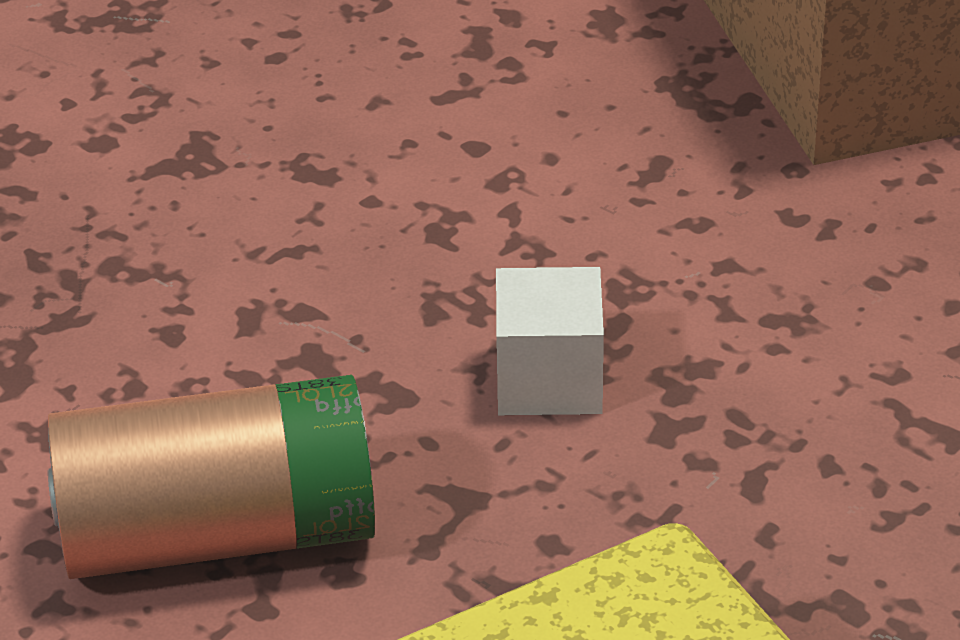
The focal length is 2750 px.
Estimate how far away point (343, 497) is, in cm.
53.4
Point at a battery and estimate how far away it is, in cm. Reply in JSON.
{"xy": [210, 476], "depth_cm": 53.0}
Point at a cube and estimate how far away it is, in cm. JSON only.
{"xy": [549, 341], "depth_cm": 56.9}
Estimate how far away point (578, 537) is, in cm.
55.4
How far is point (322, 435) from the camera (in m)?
0.533
